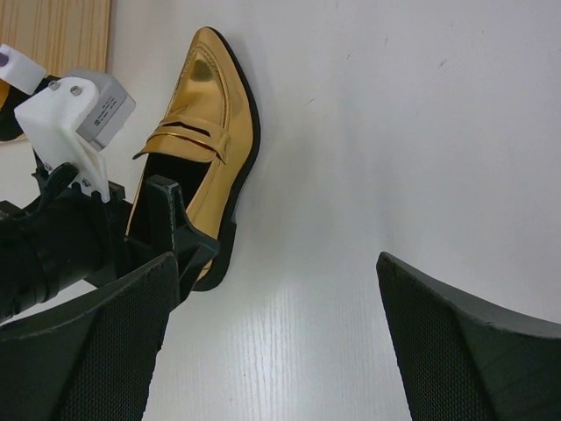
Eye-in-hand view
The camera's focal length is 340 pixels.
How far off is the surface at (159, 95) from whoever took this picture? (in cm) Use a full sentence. The distance between the lens and the surface at (159, 95) is 43.9 cm.
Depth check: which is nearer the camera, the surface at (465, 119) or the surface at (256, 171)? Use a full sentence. Of the surface at (465, 119) and the surface at (256, 171), the shallower in depth is the surface at (465, 119).
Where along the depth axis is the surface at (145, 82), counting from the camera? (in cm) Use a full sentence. The camera is separated from the surface at (145, 82) by 45.0 cm.
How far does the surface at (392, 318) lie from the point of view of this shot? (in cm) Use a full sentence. Looking through the camera, the surface at (392, 318) is about 12.7 cm away.
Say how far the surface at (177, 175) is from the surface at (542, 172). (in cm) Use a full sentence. Between the surface at (177, 175) and the surface at (542, 172), the distance is 32.7 cm.
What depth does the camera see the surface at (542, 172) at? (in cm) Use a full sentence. Relative to the camera, the surface at (542, 172) sits at a depth of 29.6 cm.
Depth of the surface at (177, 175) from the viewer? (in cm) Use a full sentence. The surface at (177, 175) has a depth from the camera of 32.4 cm.
